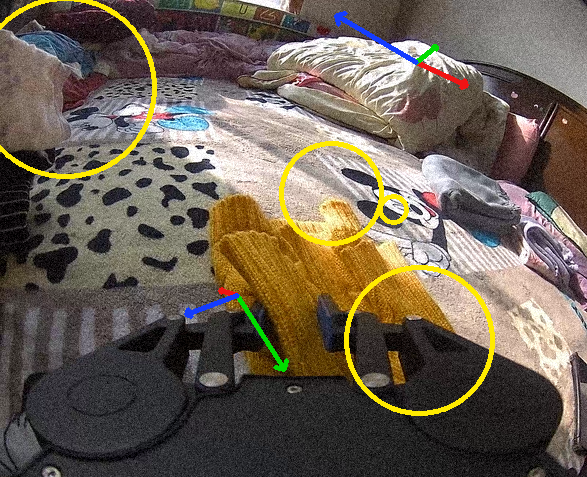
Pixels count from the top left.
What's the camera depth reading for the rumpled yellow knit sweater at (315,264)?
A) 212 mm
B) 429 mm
A
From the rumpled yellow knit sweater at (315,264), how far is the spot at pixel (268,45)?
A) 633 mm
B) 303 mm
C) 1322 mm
C
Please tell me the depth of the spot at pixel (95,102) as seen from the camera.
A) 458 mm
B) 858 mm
A
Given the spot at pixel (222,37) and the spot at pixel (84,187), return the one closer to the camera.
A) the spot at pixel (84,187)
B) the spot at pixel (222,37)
A
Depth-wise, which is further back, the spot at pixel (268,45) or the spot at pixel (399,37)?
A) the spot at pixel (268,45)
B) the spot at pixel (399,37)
B
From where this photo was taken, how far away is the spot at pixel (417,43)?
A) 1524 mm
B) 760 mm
B
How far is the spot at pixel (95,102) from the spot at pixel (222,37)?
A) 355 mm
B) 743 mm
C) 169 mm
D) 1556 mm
B
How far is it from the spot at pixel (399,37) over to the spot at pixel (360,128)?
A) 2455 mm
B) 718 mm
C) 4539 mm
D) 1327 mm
D
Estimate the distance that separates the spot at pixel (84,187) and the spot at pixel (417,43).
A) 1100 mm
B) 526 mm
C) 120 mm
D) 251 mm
A
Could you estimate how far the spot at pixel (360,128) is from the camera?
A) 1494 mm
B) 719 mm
B
